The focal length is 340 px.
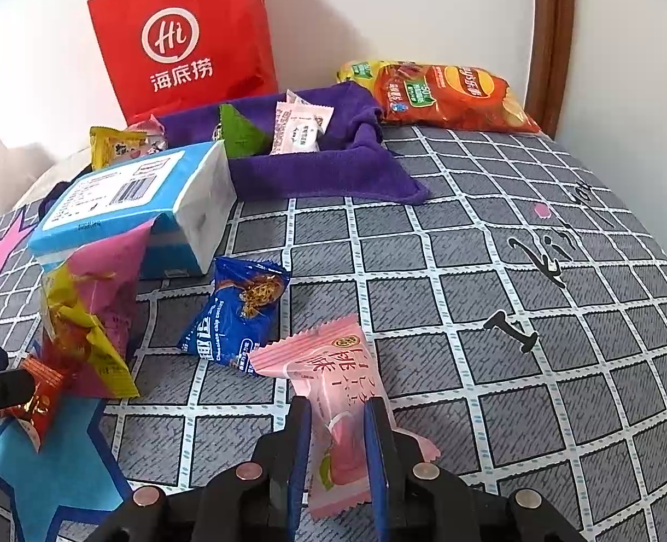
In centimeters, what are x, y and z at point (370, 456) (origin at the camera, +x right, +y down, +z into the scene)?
(1.1, 5.2, 8.5)

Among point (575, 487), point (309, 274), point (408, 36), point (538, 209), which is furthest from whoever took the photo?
point (408, 36)

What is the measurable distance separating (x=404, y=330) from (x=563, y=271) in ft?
0.406

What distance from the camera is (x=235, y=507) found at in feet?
0.186

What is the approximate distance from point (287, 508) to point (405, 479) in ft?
0.097

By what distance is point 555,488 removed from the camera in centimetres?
9.6

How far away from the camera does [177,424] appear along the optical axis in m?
0.132

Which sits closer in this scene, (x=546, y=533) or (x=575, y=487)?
(x=546, y=533)

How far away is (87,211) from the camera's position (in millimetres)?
182

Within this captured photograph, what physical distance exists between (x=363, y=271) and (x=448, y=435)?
10.5cm

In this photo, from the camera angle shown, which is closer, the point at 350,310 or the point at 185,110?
the point at 350,310

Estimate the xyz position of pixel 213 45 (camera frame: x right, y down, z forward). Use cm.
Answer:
(-15.4, -30.2, 35.0)

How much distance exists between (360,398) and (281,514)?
59 millimetres

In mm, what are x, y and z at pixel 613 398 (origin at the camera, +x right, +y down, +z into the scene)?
(144, 59, 119)

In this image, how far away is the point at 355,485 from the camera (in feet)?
0.329

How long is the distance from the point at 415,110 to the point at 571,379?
31.4cm

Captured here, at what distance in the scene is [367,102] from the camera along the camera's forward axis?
1.081 ft

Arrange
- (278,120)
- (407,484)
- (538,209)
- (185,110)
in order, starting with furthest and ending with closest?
(185,110) > (278,120) > (538,209) > (407,484)

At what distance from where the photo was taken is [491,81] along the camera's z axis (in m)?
0.343

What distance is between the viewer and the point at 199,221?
0.195 metres

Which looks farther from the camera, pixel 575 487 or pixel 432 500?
pixel 575 487

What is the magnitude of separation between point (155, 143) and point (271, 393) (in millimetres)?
338

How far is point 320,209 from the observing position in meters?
0.247
